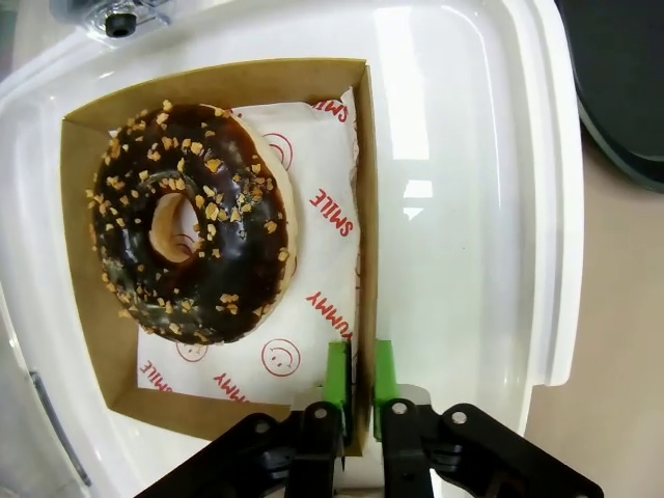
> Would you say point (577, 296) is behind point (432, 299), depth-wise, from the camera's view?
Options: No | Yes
No
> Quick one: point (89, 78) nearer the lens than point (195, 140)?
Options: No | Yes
No
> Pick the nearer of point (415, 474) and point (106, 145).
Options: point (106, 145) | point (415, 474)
point (415, 474)
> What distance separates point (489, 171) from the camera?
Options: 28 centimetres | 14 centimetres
14 centimetres
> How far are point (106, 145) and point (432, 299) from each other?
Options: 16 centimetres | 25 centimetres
16 centimetres
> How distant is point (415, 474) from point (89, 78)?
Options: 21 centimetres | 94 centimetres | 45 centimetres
21 centimetres
